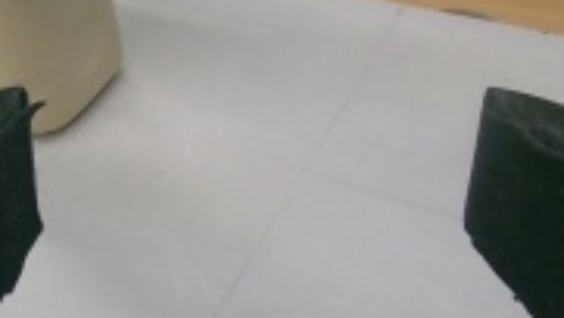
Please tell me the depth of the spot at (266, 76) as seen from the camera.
37.4 cm.

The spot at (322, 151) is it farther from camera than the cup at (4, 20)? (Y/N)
Y.

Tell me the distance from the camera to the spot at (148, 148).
33.7 cm.

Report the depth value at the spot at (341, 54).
38.5 cm.

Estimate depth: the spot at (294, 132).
34.1 cm.

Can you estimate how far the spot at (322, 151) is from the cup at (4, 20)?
15.9 cm.

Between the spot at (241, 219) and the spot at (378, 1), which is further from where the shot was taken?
The spot at (378, 1).

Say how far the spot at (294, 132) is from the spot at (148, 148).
7.4 cm.

